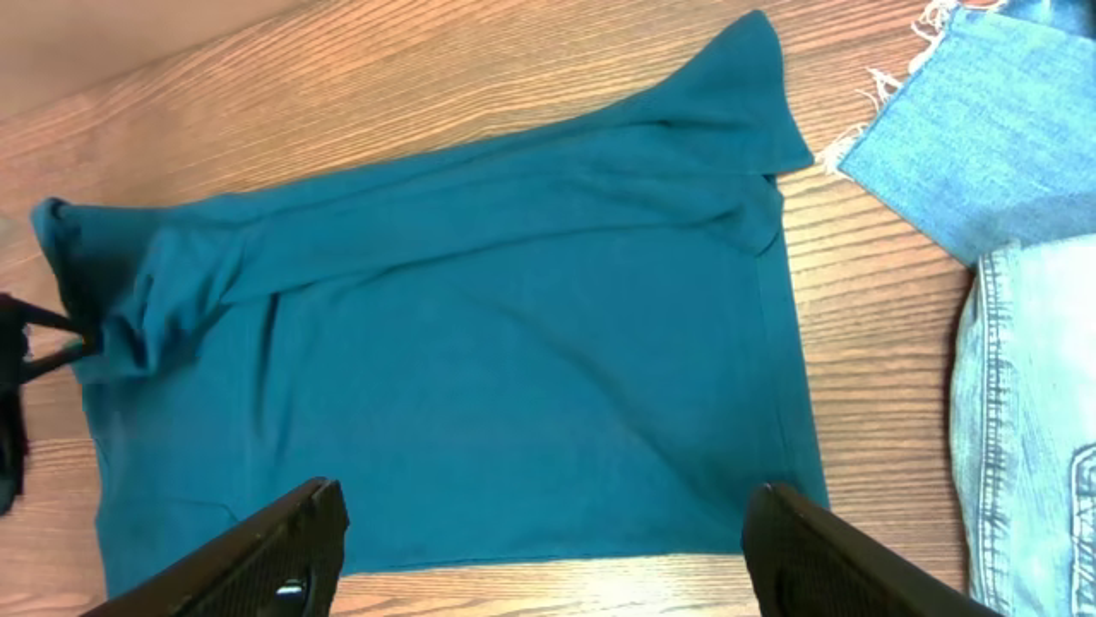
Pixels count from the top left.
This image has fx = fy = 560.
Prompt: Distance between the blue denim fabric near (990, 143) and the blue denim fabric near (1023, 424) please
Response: 6.7 inches

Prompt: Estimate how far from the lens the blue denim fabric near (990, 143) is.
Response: 13.4 inches

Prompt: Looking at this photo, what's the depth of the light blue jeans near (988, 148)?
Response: 13.4 inches

